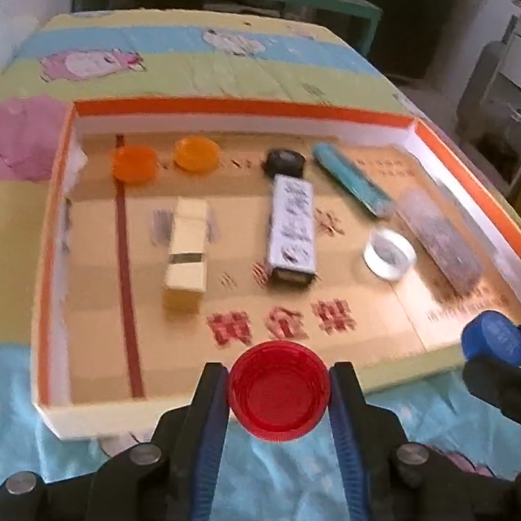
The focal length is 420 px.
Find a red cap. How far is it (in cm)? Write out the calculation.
Pixel: (279, 385)
Edge pixels: (278, 341), (278, 441)
Span in the image = 441 − 341 = 100 px
True span ≈ 3.0 cm
Distance from the camera = focal length × true span / span in the image = 420 × 3.0 / 100 = 12.6 cm
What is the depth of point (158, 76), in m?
0.380
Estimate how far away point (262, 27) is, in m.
0.592
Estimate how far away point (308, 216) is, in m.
0.244
